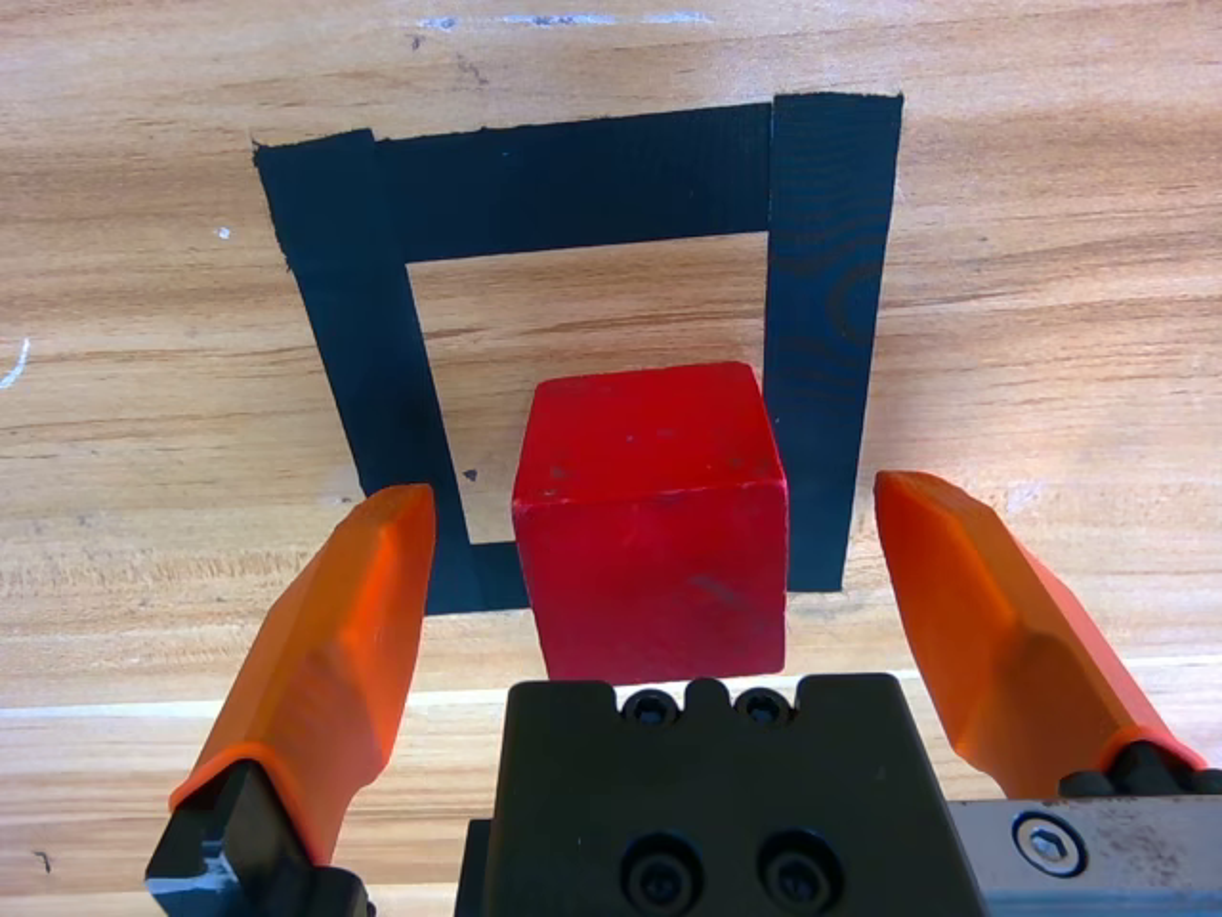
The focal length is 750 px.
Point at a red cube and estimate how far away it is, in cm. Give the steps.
Position in the image: (652, 505)
Endpoints: (516, 535), (784, 515)
Size in the image = √((784 − 516)² + (535 − 515)²) = 269 px
Real size ≈ 3.8 cm
Depth = focal length × real size / size in the image = 750 × 3.8 / 269 = 10.6 cm
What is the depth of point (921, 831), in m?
0.062
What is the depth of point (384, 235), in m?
0.127
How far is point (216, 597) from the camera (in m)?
0.173
